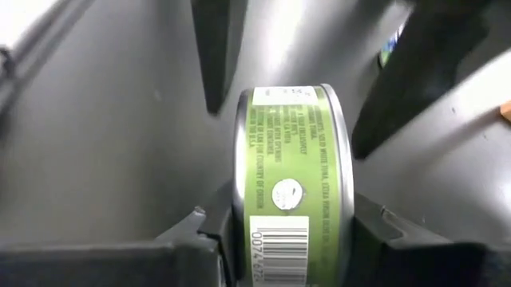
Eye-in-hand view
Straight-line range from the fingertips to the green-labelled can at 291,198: 4 cm.
